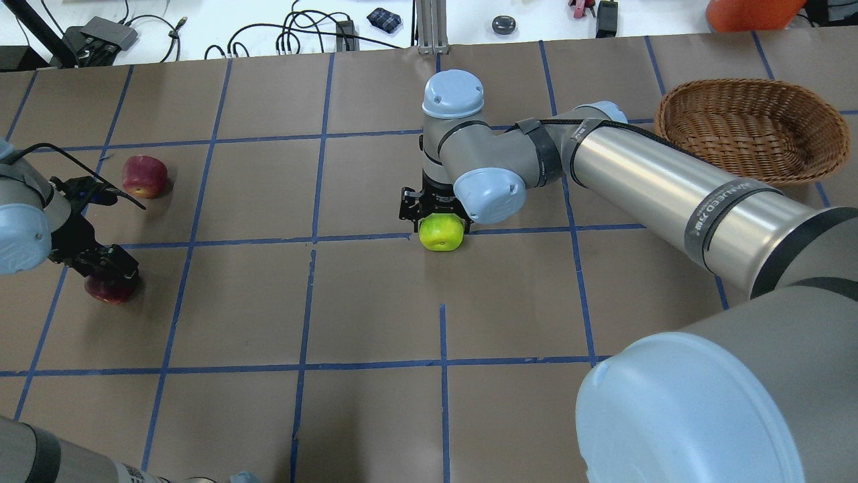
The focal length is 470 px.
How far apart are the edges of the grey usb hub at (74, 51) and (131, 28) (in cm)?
15.2
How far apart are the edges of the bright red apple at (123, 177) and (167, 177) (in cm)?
7.5
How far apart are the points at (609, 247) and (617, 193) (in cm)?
42.6
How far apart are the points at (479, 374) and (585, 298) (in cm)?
23.0
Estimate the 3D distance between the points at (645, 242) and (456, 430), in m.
0.47
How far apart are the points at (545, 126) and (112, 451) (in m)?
0.83
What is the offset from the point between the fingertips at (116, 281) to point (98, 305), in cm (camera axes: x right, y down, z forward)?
-4.6, 4.6, 1.9
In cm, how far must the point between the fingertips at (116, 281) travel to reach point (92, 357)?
13.6
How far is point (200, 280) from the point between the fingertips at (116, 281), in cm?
14.0
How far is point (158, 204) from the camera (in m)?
0.94
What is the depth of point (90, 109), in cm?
106.7
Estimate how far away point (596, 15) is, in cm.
119.3
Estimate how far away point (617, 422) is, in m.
0.23
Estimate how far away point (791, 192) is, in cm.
87.4
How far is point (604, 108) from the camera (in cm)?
56.5
